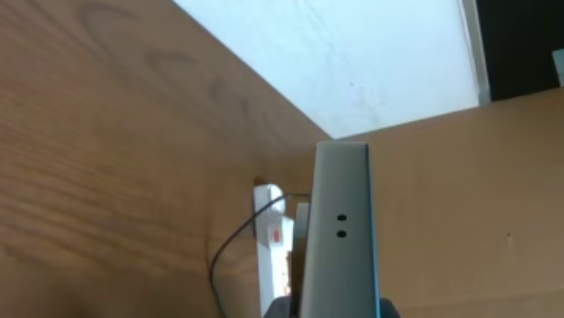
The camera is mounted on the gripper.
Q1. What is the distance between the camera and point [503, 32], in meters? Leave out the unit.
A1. 0.91

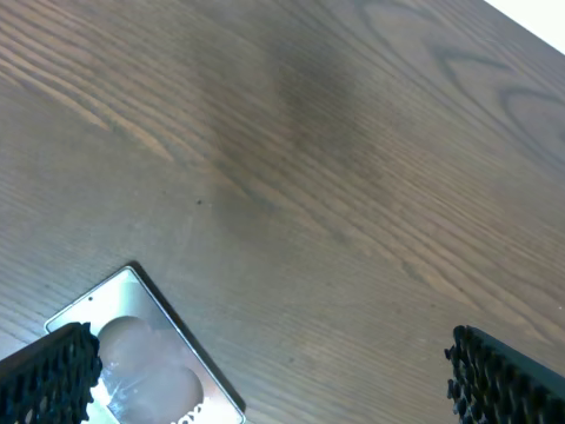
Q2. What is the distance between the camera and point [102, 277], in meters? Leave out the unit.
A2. 0.31

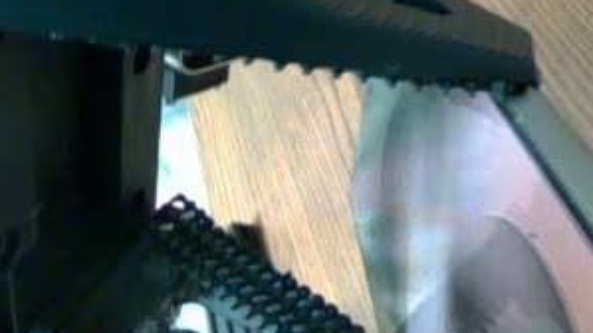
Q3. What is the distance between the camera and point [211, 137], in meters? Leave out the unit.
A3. 0.62

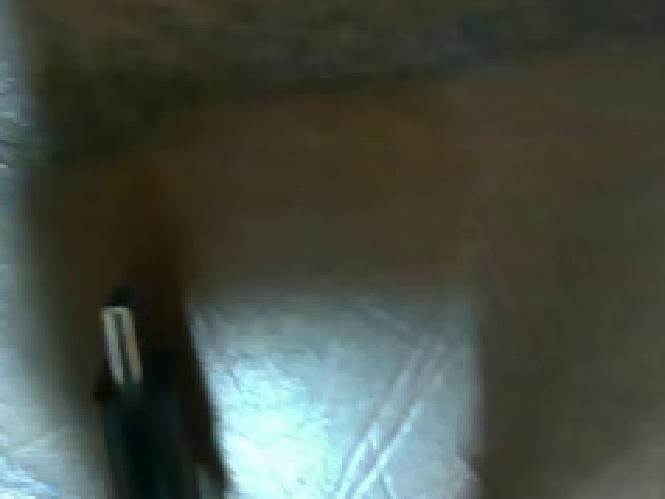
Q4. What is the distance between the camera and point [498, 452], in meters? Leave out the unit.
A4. 0.09

